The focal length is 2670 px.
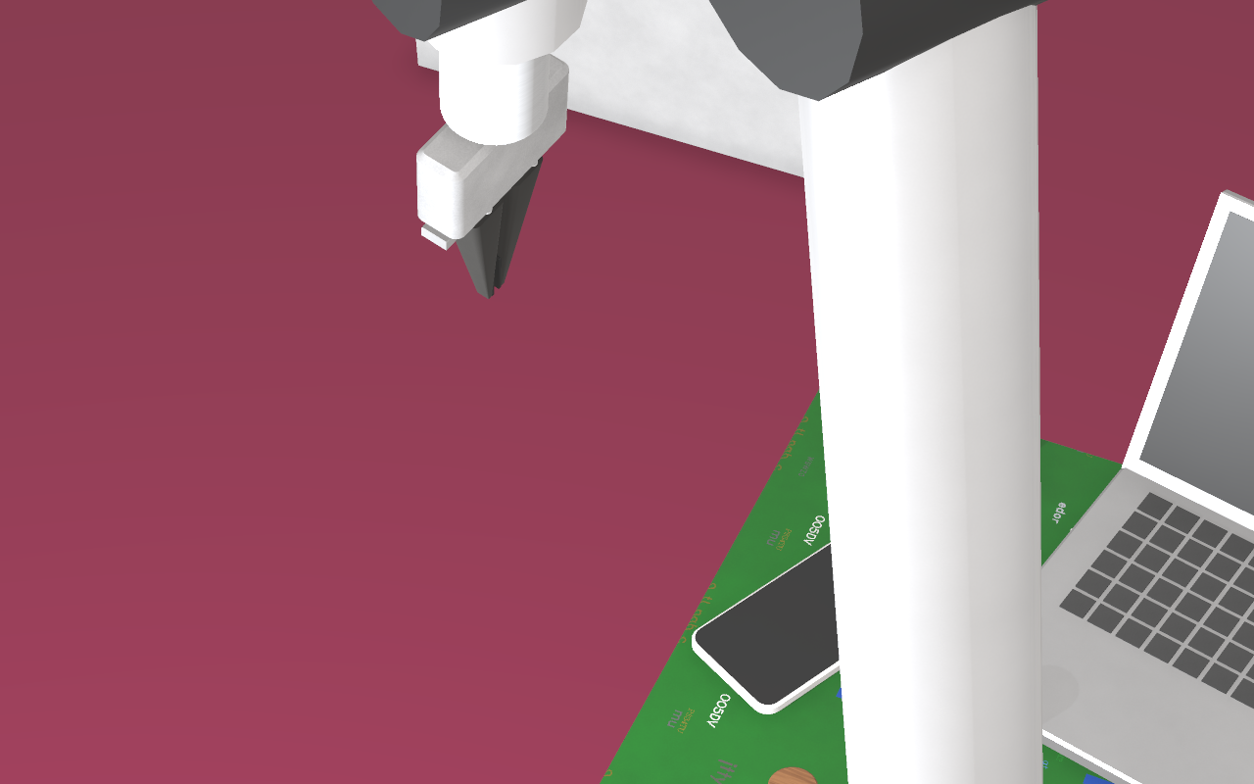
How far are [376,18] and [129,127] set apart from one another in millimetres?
315

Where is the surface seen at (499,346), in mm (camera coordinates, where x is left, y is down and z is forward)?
(127, -45, 2657)

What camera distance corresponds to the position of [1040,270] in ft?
8.927

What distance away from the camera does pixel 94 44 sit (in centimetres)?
298.8

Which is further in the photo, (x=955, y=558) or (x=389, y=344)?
(x=389, y=344)

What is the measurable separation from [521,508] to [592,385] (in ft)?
0.560

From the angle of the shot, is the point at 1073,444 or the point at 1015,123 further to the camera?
the point at 1073,444

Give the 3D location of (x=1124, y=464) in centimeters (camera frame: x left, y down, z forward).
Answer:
(-31.1, 4.5, 167.2)

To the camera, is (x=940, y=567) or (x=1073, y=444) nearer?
(x=940, y=567)

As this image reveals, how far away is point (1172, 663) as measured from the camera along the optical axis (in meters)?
1.566

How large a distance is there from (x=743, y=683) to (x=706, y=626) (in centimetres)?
4.7

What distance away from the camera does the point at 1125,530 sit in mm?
1636

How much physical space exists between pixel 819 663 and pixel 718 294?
3.803 feet

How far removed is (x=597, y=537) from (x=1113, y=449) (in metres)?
0.504

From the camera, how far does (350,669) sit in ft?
7.815

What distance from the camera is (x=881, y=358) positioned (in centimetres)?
87.5

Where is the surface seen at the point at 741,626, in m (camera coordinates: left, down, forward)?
(-0.068, 0.140, 1.593)

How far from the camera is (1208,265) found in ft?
5.262

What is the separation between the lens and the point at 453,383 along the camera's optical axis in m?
2.622

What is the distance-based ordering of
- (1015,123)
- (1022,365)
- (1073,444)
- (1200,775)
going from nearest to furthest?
1. (1015,123)
2. (1022,365)
3. (1200,775)
4. (1073,444)

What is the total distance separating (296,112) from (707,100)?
0.457 m

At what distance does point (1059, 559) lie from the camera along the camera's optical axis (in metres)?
1.621

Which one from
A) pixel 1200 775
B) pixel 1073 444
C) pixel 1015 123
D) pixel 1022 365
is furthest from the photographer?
pixel 1073 444
